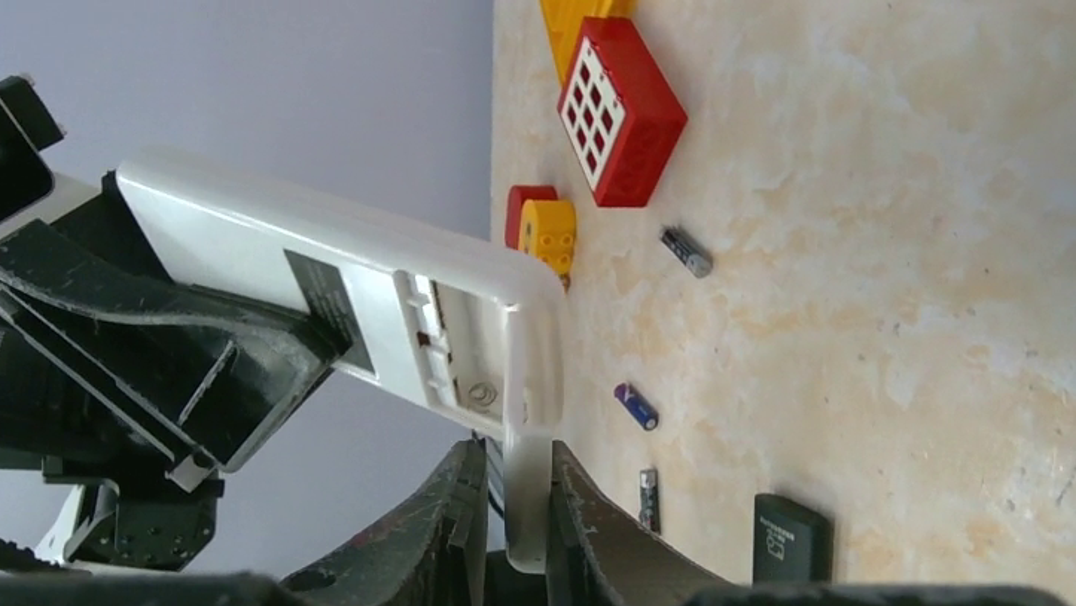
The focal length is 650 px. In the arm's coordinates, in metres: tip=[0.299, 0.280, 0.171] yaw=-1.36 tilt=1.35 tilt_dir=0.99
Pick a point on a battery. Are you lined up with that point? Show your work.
Battery: pixel (636, 402)
Where the gripper would land if it went straight down: (993, 414)
Error right in the picture ≈ -0.224 m
Error up in the picture ≈ -0.032 m
Picture right, in the arm's axes = (cos(yaw), sin(yaw)) = (cos(-1.36), sin(-1.36)) = (0.209, -0.978)
Picture up, in the arm's axes = (-sin(yaw), cos(yaw)) = (0.978, 0.209)
Move = error right · picture right + error up · picture up = -0.224 · (0.209, -0.978) + (-0.032) · (0.978, 0.209) = (-0.078, 0.212) m
Goal = tip + move = (0.299, 0.280) + (-0.078, 0.212) = (0.221, 0.492) m
Distance to move = √((-0.078)² + 0.212²) = 0.226 m
Lined up (within 0.02 m)? 0.226 ≥ 0.02, so no
